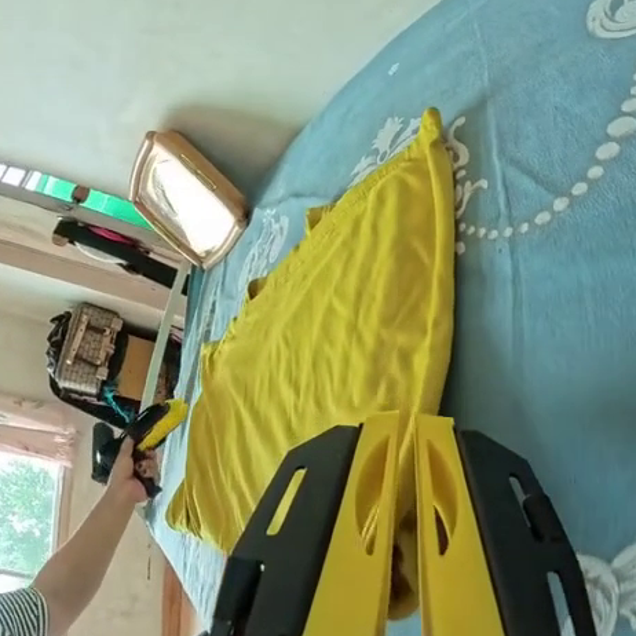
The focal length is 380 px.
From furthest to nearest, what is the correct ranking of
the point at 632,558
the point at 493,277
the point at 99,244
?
the point at 99,244 > the point at 493,277 > the point at 632,558

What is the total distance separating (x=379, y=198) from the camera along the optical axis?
426mm

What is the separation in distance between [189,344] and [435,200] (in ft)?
3.741

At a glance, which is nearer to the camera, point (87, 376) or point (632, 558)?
point (632, 558)

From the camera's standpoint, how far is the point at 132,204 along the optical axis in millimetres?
1318

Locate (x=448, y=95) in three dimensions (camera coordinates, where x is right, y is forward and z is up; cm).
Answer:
(13.8, 42.3, 27.7)

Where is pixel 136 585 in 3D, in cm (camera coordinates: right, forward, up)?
(-179.6, 278.9, -223.5)

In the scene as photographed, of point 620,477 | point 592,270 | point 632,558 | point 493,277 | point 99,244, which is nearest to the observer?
point 632,558

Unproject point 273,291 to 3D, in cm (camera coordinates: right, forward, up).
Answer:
(-7.7, 67.3, 4.7)

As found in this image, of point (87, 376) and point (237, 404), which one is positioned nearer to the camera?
point (237, 404)

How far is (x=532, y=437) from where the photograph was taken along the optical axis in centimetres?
18.5

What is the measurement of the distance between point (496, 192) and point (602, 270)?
0.134 m

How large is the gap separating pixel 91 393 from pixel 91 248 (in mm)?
1461

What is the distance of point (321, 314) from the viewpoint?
1.487 feet

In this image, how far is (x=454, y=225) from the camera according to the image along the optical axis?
0.324 metres

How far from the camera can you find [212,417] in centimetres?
74.0

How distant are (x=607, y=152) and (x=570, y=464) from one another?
212 mm

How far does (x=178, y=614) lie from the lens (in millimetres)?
2792

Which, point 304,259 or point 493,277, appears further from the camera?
point 304,259

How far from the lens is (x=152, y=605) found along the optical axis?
9.089 feet

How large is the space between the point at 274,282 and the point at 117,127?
0.850 meters

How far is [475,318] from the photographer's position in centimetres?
26.2

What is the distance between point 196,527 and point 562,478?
0.644 meters
